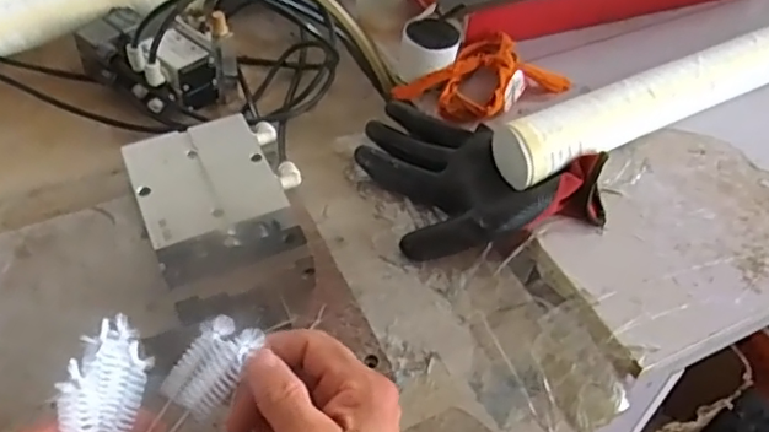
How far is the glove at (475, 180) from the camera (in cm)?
53.3
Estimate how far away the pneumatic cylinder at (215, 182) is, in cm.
51.8
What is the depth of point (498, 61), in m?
0.599
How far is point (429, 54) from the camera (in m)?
0.593
